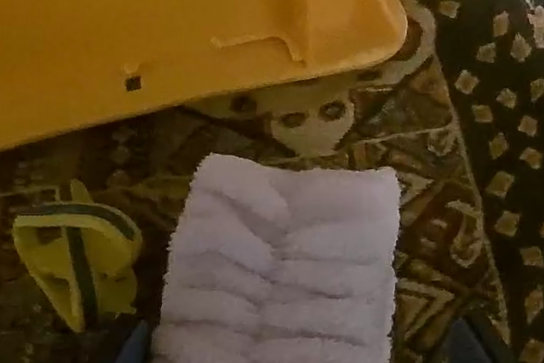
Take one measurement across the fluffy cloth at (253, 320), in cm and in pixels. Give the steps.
Real size ≈ 5.3 cm
Edge pixels: (162, 306), (388, 343)
Size in pixels = √((388 − 162)² + (343 − 306)²) = 229 px
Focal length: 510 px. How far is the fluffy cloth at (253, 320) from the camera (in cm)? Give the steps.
Depth = focal length × real size / size in pixels = 510 × 5.3 / 229 = 11.8 cm
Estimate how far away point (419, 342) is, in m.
0.143
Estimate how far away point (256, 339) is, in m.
0.107
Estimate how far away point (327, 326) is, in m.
0.107
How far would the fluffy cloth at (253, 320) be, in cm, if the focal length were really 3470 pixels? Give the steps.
Depth = focal length × real size / size in pixels = 3470 × 5.3 / 229 = 80.3 cm
